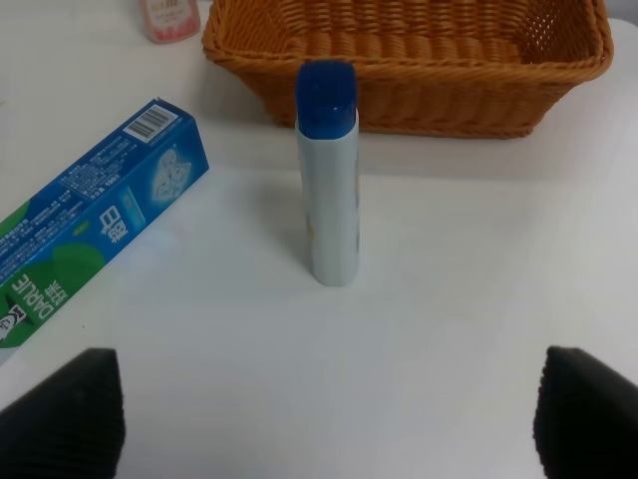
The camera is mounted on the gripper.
Find the blue-capped bottle. Give the pixel, then the depth in cm.
=> column 329, row 180, 33 centimetres
Distance between the surface at column 61, row 351 and the surface at column 384, row 376 please
[cm] A rough figure will do.
=> 21 centimetres.
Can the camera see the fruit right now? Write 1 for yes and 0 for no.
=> 0
